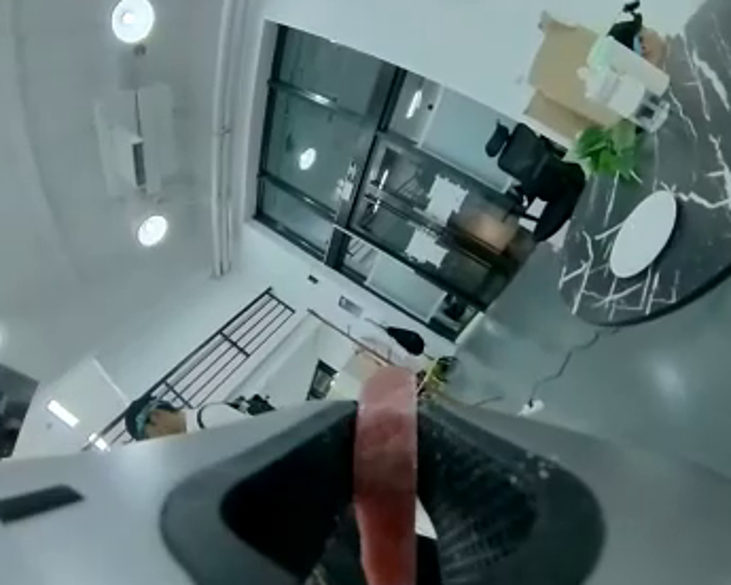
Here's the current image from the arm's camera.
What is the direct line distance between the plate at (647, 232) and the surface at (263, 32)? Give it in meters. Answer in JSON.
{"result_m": 4.93}
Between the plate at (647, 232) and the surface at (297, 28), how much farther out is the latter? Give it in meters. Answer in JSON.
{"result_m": 2.81}
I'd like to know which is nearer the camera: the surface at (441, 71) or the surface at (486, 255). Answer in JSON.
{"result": "surface at (441, 71)"}
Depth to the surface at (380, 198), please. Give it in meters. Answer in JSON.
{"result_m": 4.40}
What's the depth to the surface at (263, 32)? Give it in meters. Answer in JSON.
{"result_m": 3.44}
